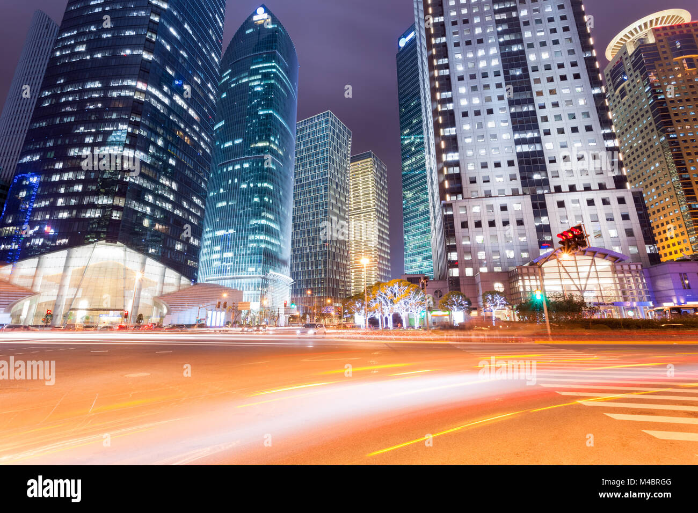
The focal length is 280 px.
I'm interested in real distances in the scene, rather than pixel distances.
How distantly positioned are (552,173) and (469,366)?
8100cm

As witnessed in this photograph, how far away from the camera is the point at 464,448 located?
15.5 ft

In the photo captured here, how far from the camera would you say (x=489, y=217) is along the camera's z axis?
72312 mm

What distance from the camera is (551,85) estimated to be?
79.6 m

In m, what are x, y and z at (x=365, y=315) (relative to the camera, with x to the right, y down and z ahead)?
(3.39, 11.78, 56.94)

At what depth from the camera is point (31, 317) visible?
6191cm

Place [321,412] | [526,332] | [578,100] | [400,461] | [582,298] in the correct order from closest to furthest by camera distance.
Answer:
[400,461], [321,412], [526,332], [582,298], [578,100]

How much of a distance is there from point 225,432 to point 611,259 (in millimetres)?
74461

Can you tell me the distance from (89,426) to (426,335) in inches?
1344

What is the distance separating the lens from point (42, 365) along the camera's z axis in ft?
44.9

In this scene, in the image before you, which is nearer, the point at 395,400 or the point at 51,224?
the point at 395,400

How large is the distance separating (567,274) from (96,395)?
232ft

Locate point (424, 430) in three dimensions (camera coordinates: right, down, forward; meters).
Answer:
(1.50, 3.47, 5.66)

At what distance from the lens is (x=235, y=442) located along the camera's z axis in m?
5.00

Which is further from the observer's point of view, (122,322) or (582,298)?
(122,322)

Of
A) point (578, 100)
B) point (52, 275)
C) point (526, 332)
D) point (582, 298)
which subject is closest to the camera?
point (526, 332)

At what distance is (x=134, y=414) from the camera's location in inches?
263

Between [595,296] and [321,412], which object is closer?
[321,412]

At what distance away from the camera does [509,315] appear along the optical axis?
61.8 metres

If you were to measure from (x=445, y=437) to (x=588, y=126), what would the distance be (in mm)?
100705

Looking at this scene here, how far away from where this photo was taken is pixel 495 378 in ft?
35.8

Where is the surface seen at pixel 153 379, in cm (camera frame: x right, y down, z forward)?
(-732, 460, 1066)

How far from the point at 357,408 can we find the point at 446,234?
7140cm
